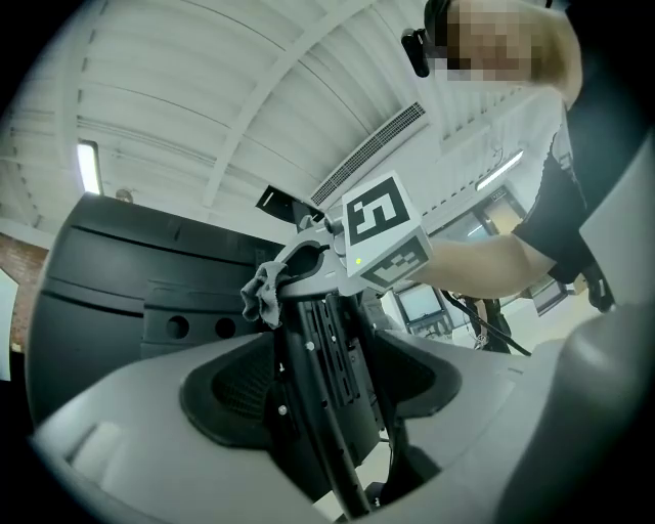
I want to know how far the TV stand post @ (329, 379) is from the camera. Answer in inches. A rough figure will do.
roughly 10in
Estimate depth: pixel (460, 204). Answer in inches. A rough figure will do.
roughly 102in
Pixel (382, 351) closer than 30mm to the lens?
no
